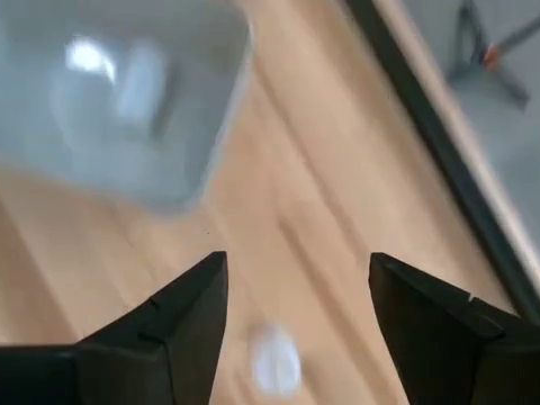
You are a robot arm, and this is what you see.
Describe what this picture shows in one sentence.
A blurry view past two dark gripper fingers shows a light wooden surface with a grey container holding a pale object, and a small white object lying nearby.
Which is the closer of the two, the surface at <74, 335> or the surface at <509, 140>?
the surface at <74, 335>
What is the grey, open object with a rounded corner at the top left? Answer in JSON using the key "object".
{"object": "container"}
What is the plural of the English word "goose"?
Geese
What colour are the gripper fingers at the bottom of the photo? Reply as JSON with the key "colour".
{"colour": "black"}
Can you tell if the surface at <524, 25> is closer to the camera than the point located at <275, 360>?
no
